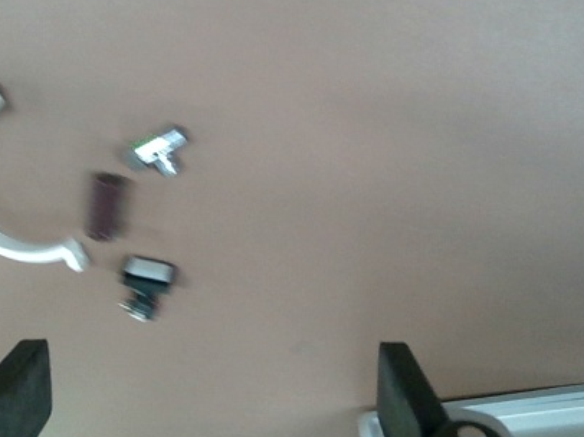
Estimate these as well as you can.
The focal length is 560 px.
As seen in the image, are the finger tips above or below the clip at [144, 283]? below
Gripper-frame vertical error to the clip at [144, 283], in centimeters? down by 9 centimeters
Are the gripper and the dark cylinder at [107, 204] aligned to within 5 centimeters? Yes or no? no
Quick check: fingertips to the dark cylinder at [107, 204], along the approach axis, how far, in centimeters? 36 centimeters
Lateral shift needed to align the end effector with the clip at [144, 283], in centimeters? left by 9 centimeters
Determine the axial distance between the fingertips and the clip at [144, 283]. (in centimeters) 37 centimeters
